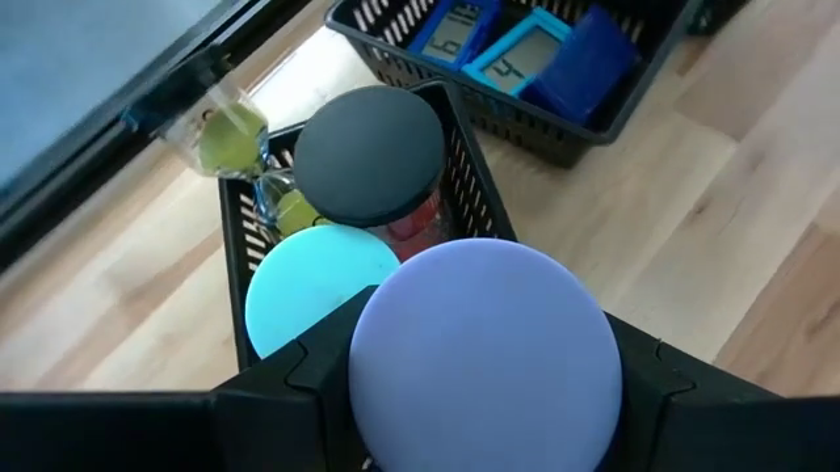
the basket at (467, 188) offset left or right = 0.9cm to the right.
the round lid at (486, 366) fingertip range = 4.4cm.
